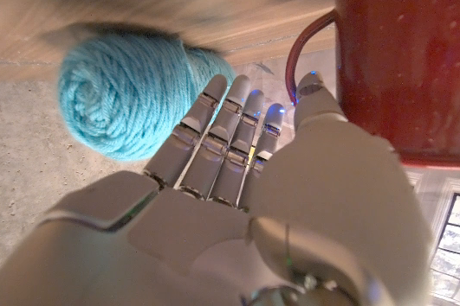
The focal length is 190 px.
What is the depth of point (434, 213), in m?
0.431
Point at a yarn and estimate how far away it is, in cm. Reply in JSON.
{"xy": [119, 93], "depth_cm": 13.5}
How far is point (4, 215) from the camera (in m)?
0.361
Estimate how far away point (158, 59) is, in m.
0.155
